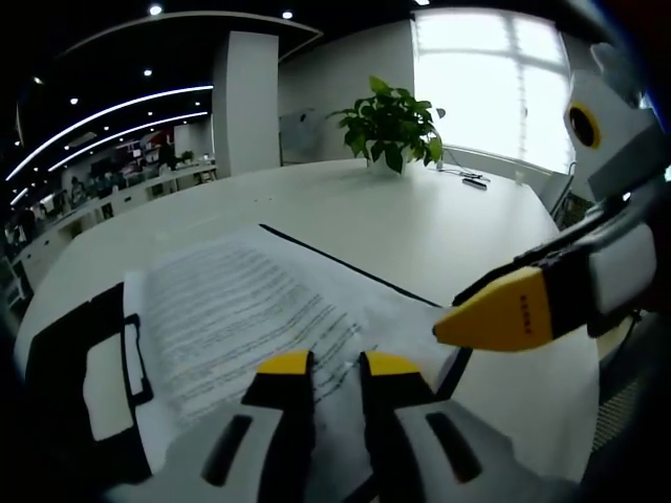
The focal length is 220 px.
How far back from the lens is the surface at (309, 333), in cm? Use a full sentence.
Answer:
From the lens, the surface at (309, 333) is about 13.5cm away.
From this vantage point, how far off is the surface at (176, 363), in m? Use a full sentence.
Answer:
The surface at (176, 363) lies at roughly 0.102m from the camera.
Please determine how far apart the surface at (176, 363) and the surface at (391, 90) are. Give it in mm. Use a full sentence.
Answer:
A string stretched from the surface at (176, 363) to the surface at (391, 90) would measure 915mm.
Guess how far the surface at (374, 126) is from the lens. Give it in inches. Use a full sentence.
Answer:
The camera sees the surface at (374, 126) at a depth of 24.9in.
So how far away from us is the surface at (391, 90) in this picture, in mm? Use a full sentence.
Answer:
From the viewpoint of this photo, the surface at (391, 90) is 643mm away.
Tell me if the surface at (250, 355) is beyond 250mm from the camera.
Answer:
No.
